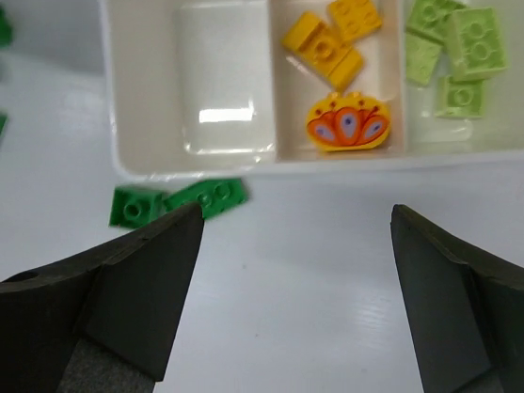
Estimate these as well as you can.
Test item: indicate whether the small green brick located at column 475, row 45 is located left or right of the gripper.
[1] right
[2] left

[1]

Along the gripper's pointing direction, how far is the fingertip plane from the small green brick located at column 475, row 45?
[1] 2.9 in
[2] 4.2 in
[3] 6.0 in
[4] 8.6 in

[3]

